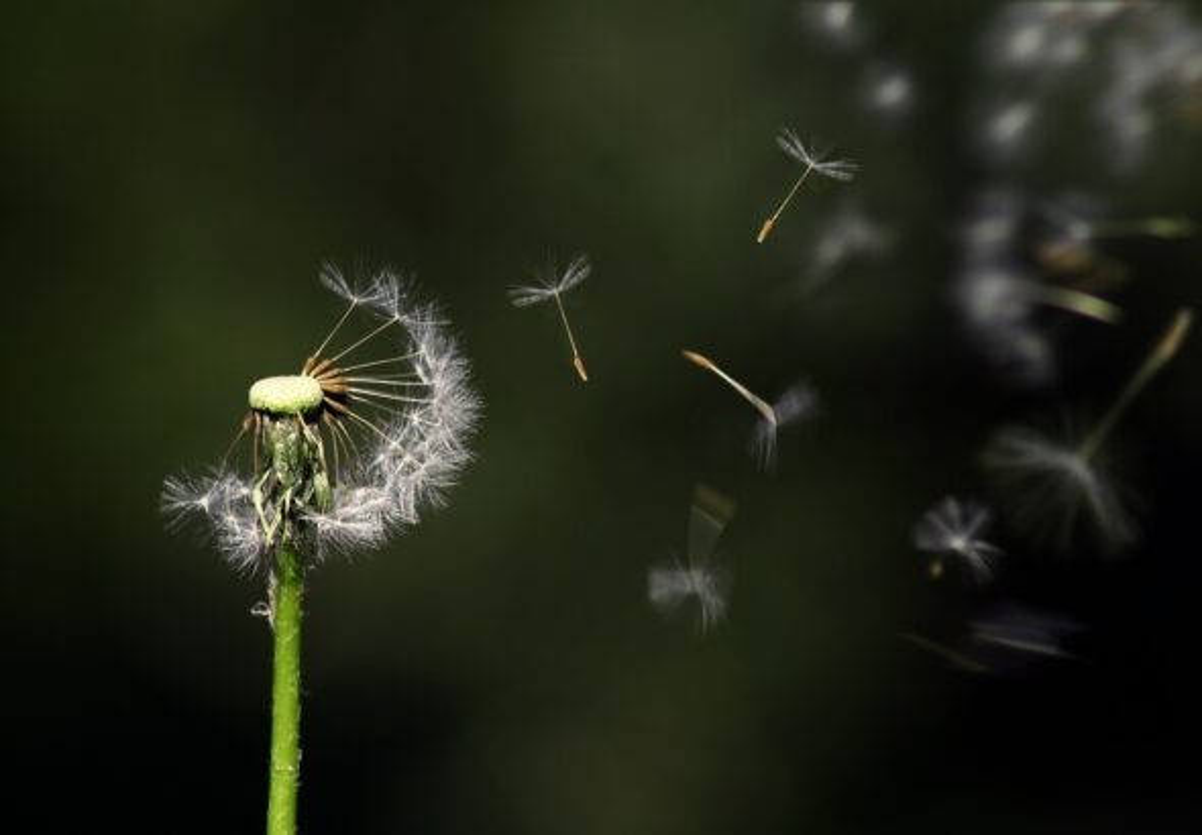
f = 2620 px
| distance camera to the dandelion seed head at 347,436 | 12.0 inches |
